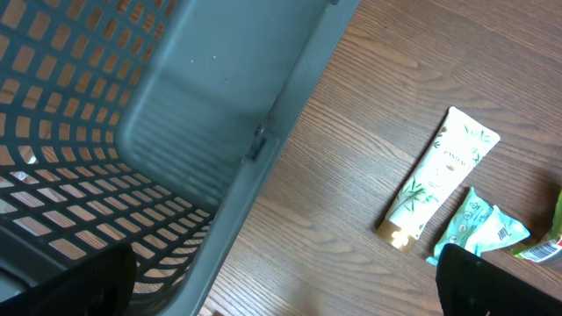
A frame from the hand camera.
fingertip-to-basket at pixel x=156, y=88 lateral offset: 8.1 in to the left.
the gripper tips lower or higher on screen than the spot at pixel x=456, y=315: Higher.
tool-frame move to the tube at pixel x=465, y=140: 10.0 in to the right, 3.0 in down and 11.5 in forward.
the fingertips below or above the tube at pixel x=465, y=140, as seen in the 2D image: Below.
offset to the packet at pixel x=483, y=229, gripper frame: 10.3 in to the right, 6.7 in down and 8.6 in forward.
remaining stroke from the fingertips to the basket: 15.6 in.
